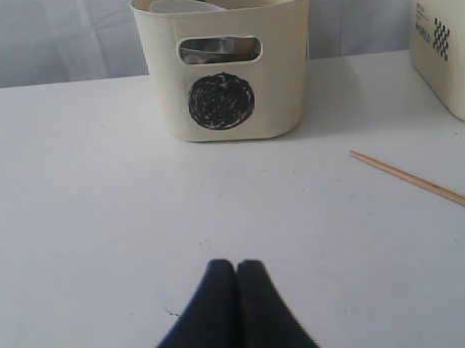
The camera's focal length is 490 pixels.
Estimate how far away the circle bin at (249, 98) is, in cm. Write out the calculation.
Physical size ≈ 15.7 cm
Opposite edges: (144, 53), (306, 43)
Size in pixels = √((306 - 144)² + (53 - 43)²) = 162 px
Depth = focal length · physical size / size in pixels = 490 · 15.7 / 162 = 47.5 cm
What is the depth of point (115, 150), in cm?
53.9
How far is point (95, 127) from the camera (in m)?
0.591
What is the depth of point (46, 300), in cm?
35.6
